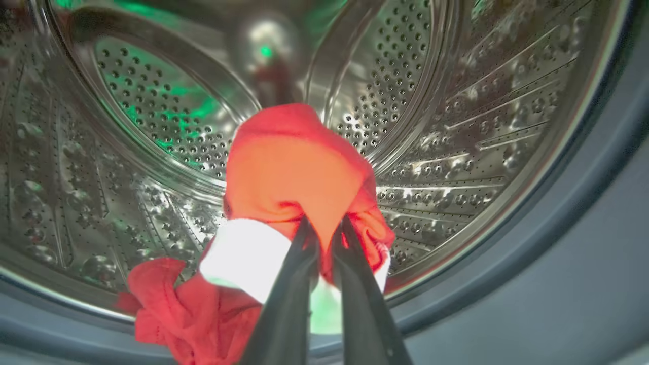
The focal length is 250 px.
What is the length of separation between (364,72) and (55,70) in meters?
0.384

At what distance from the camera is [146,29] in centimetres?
28.5

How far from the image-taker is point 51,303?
0.454 ft

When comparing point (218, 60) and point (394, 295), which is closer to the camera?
point (394, 295)

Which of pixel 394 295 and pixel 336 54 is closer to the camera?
pixel 394 295

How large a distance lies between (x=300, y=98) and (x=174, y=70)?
0.170 m

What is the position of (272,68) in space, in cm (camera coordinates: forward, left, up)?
(32.7, 7.0, 17.1)

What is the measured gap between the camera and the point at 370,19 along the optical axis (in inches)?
11.67

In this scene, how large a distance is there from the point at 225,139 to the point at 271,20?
17.5 cm

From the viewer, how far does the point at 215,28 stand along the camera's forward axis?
29.4 centimetres

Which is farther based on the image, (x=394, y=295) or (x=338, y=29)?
(x=338, y=29)

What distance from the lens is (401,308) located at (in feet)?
0.531

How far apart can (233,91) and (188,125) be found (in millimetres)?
84

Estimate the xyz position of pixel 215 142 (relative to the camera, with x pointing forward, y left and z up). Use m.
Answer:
(0.369, 0.163, 0.081)

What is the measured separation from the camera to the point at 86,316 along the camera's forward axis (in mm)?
146

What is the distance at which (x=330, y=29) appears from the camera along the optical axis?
11.86 inches

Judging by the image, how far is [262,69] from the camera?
32.7 centimetres
